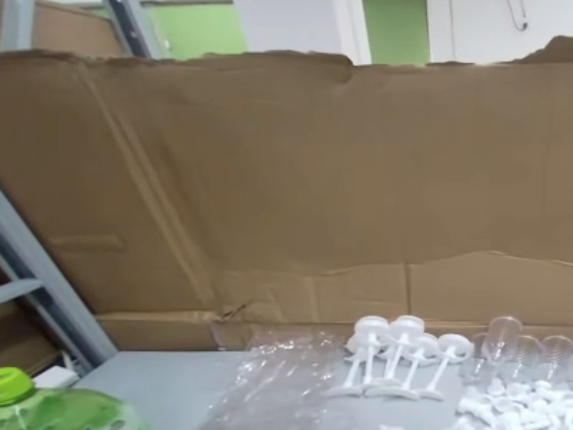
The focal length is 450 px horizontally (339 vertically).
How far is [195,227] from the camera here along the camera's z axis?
2.243 ft

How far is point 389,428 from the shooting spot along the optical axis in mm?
422

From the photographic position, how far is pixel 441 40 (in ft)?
11.084

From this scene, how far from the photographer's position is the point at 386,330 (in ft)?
1.868

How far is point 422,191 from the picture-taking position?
0.547m

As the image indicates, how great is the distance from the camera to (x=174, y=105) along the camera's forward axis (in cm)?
61.6

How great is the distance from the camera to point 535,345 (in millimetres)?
490
